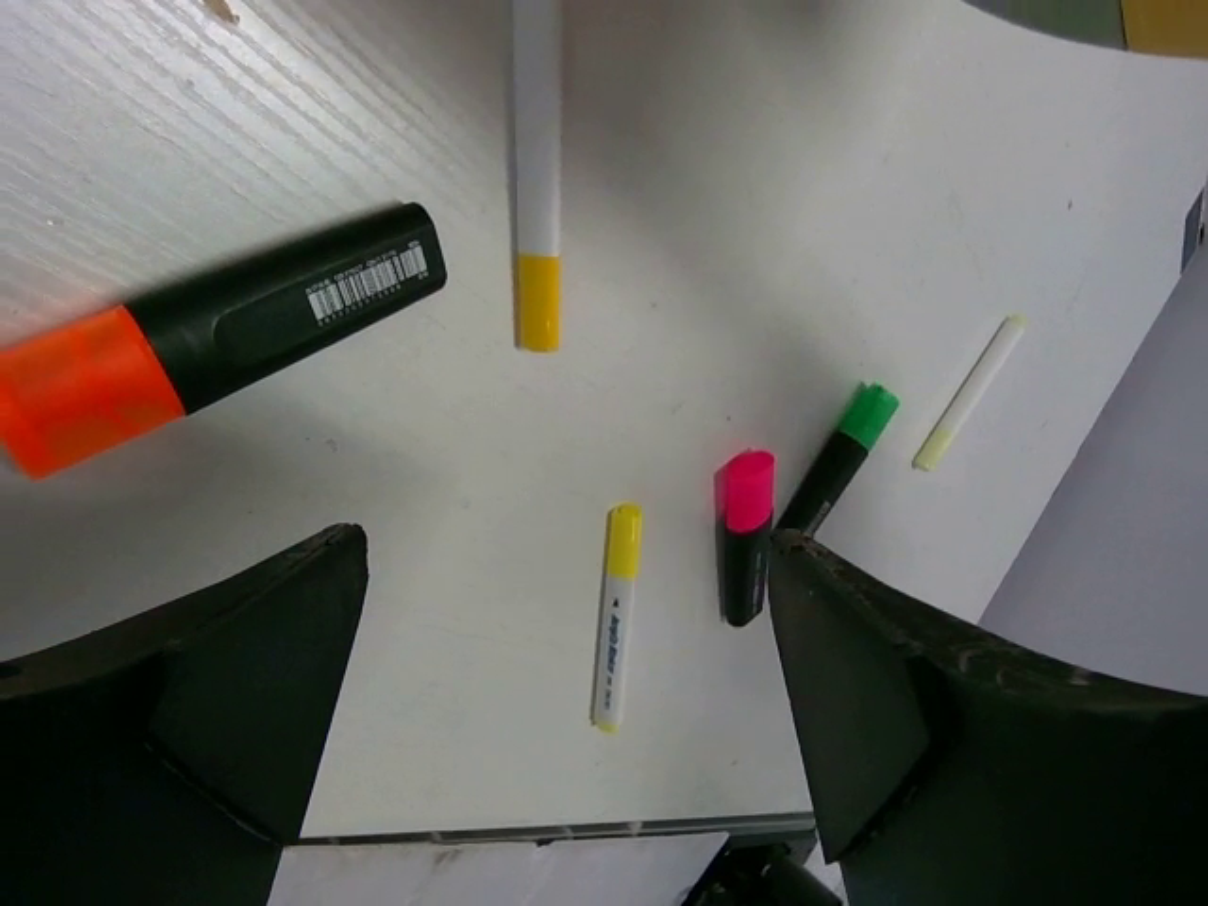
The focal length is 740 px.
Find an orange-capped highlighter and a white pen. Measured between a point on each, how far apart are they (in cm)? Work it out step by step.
Orange-capped highlighter: at (99, 382), depth ≈ 14.9 cm
White pen: at (623, 561), depth ≈ 30.6 cm
Offset across the image ≈ 12.7 cm
Depth offset = 30.6 - 14.9 = 15.7 cm
Total distance = √(offset across the image² + depth offset²) = √(12.7² + 15.7²) = 20.2 cm
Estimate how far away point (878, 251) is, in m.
0.356
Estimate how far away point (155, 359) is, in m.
0.154
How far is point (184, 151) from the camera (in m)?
0.156
